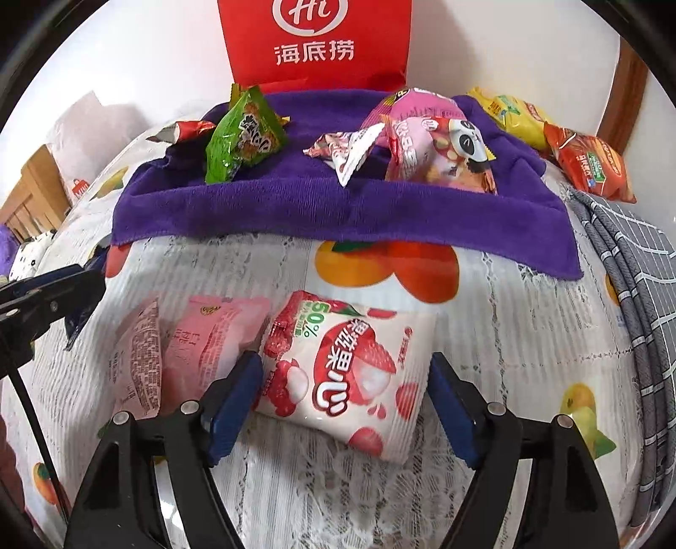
[INFO] true distance the yellow packet at [511, 114] to the spot at [217, 106]: 37.5 cm
[INFO] deeper object, the spot at [236, 363] vs the spot at [248, 247]: the spot at [248, 247]
[INFO] the yellow packet at [511, 114] camera depth: 22.4 cm
